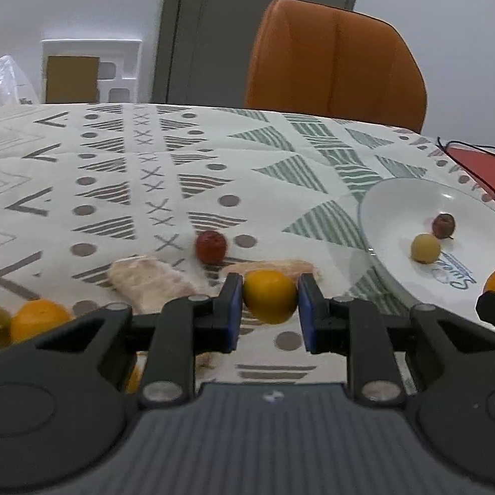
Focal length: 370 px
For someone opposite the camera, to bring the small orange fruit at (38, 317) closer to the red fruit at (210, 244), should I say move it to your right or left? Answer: left
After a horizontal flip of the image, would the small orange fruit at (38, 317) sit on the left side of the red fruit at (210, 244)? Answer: no
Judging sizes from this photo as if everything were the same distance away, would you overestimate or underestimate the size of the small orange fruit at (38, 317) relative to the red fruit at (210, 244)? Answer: overestimate
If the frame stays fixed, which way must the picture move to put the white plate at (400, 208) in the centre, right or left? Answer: left
